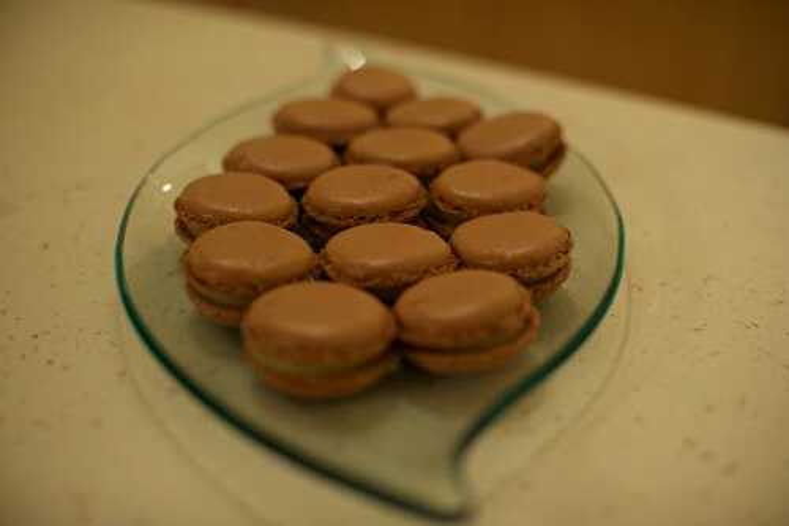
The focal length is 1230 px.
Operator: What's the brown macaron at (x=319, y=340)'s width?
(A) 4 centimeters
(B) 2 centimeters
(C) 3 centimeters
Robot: (A) 4 centimeters
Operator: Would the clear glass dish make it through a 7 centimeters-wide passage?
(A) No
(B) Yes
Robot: (A) No
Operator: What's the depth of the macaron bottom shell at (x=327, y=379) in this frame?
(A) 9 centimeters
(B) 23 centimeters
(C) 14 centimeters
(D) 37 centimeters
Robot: (D) 37 centimeters
